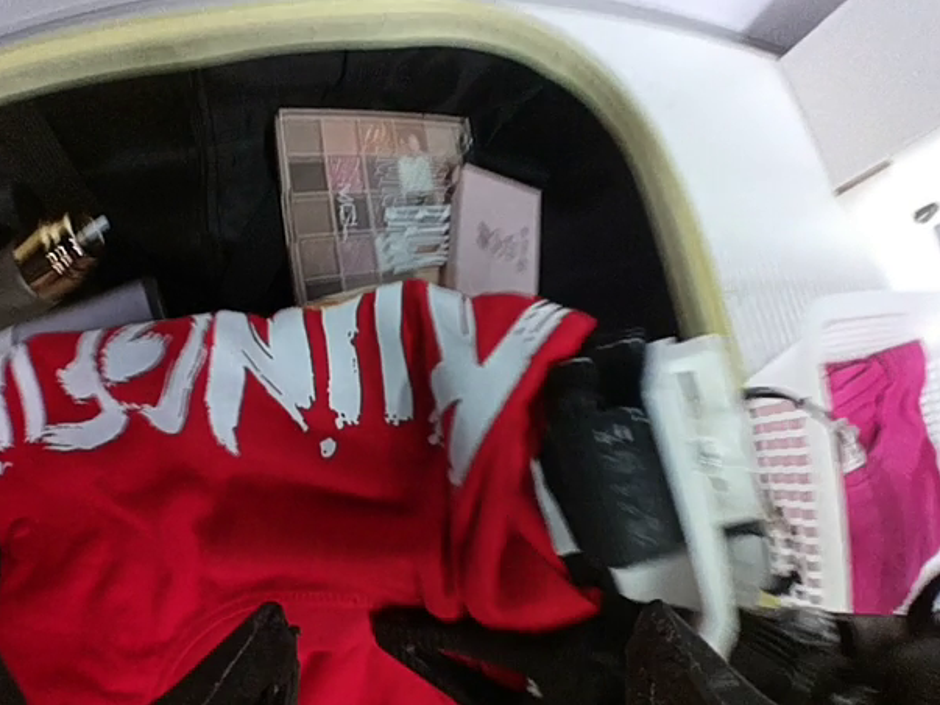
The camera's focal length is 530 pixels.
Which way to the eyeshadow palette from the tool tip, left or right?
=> Left.
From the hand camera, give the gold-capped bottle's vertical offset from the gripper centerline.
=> Up: 55 mm.
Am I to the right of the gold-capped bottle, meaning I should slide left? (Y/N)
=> Y.
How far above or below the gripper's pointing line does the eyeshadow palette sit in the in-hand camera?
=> Up: 53 mm.
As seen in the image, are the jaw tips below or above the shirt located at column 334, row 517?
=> Below.
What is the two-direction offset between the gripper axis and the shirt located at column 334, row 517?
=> Left: 40 mm and down: 23 mm.
